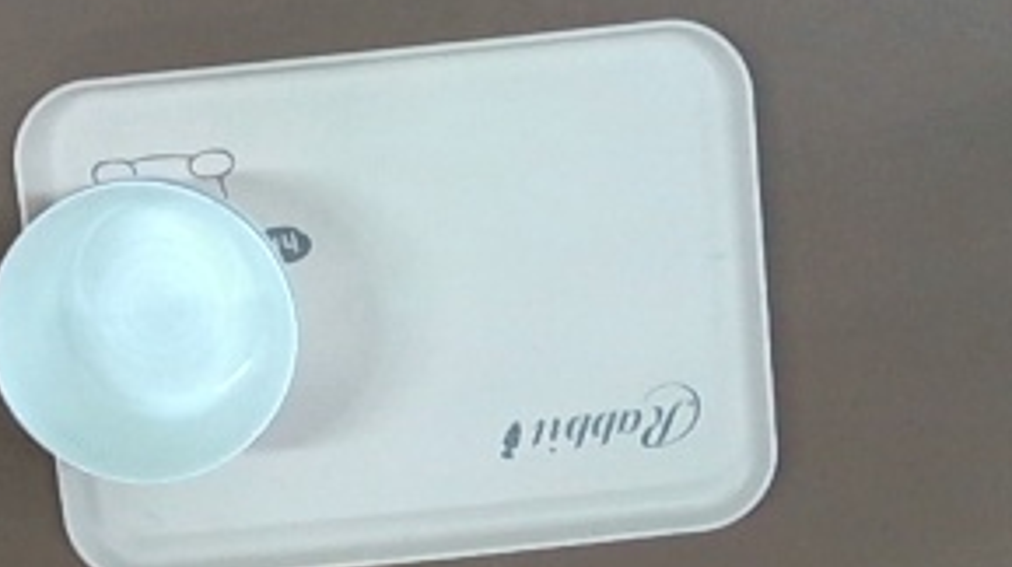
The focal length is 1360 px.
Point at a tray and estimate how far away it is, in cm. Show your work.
Pixel: (516, 222)
Endpoints: (375, 55), (428, 559)
Apparent size = sqrt((428 - 375)^2 + (559 - 55)^2) = 507 px
Real size: about 21.9 cm
Depth = focal length * real size / apparent size = 1360 * 21.9 / 507 = 58.7 cm
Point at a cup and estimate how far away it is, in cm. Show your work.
Pixel: (141, 334)
Endpoints: (141, 180), (141, 481)
Apparent size = 481 - 180 = 301 px
Real size: about 11.8 cm
Depth = focal length * real size / apparent size = 1360 * 11.8 / 301 = 53.3 cm
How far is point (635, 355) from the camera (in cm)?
57.7
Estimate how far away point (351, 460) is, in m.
0.583
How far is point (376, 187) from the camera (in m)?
0.569
